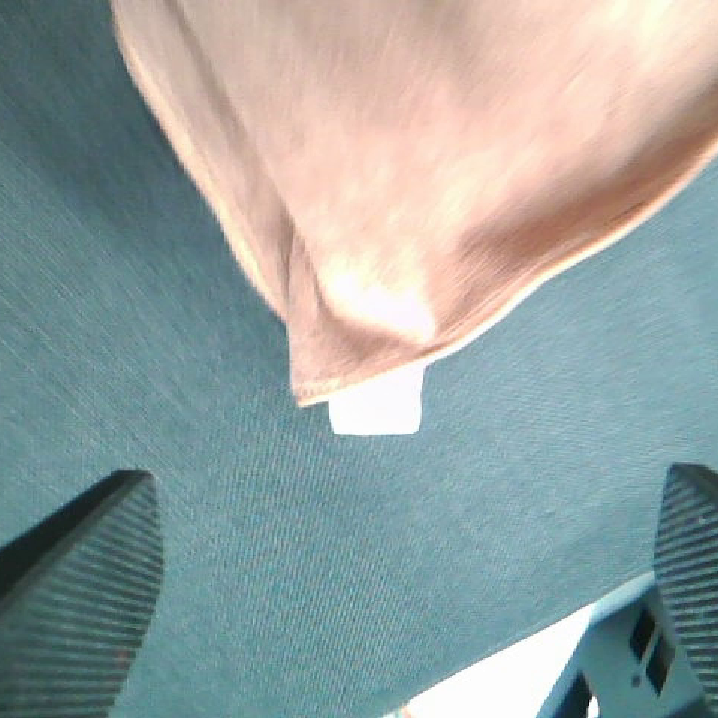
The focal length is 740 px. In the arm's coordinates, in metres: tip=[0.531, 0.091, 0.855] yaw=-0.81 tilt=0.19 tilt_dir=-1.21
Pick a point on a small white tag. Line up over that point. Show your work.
Small white tag: at (379, 407)
Spot straight below the gripper: (341, 283)
Gap right in the picture ≈ 0.012 m
Gap up in the picture ≈ -0.046 m
Picture right, in the arm's axes = (cos(yaw), sin(yaw)) = (cos(-0.81), sin(-0.81)) = (0.689, -0.724)
Picture up, in the arm's axes = (-sin(yaw), cos(yaw)) = (0.724, 0.689)
Move = gap right × picture right + gap up × picture up = 0.012 × (0.689, -0.724) + (-0.046) × (0.724, 0.689) = (-0.025, -0.040) m
Target = tip + move = (0.531, 0.091) + (-0.025, -0.040) = (0.506, 0.051) m
Distance to move = √((-0.025)² + (-0.040)²) = 0.047 m
Lined up to begin with (within 0.02 m)? 0.047 ≥ 0.02, so no
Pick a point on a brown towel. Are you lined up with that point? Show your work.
Brown towel: at (403, 163)
Spot straight below the gripper: (341, 283)
Gap right in the picture ≈ 0.020 m
Gap up in the picture ≈ 0.030 m
Picture right, in the arm's axes = (cos(yaw), sin(yaw)) = (cos(-0.81), sin(-0.81)) = (0.689, -0.724)
Picture up, in the arm's axes = (-sin(yaw), cos(yaw)) = (0.724, 0.689)
Move = gap right × picture right + gap up × picture up = 0.020 × (0.689, -0.724) + 0.030 × (0.724, 0.689) = (0.035, 0.006) m
Target = tip + move = (0.531, 0.091) + (0.035, 0.006) = (0.566, 0.097) m
Distance to move = √(0.035² + 0.006²) = 0.036 m
Lined up (within 0.02 m)? 0.036 ≥ 0.02, so no
